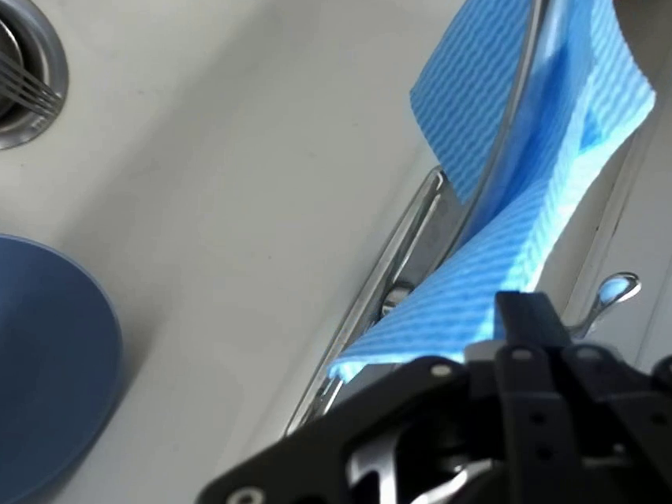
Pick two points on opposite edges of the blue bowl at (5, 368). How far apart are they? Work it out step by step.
True span ≈ 16.0 cm
Edge pixels: (17, 238), (17, 502)
Span in pixels = 502 - 238 = 264 px
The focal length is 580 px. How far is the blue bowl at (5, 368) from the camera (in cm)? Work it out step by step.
Distance from the camera = focal length * true span / span in pixels = 580 * 16.0 / 264 = 35.2 cm
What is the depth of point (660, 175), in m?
0.537
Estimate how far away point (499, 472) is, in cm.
9.2
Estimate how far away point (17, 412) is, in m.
0.386
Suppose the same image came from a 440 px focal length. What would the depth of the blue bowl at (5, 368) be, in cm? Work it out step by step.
Distance from the camera = focal length * true span / span in pixels = 440 * 16.0 / 264 = 26.7 cm
